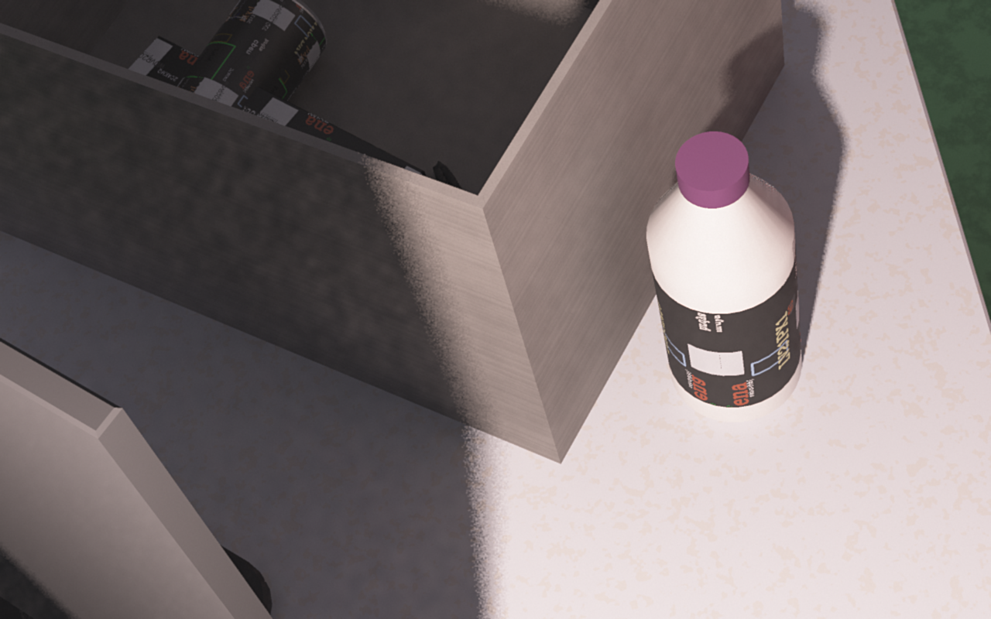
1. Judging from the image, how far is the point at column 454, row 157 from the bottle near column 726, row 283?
About 251 mm.
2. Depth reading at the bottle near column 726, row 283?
About 790 mm.
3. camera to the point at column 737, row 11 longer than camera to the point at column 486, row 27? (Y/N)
N.
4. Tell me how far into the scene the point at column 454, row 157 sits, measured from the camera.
About 999 mm.
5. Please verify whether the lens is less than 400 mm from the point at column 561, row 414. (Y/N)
N.
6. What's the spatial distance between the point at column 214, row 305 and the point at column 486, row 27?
About 226 mm.
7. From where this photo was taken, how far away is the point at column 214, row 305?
About 955 mm.
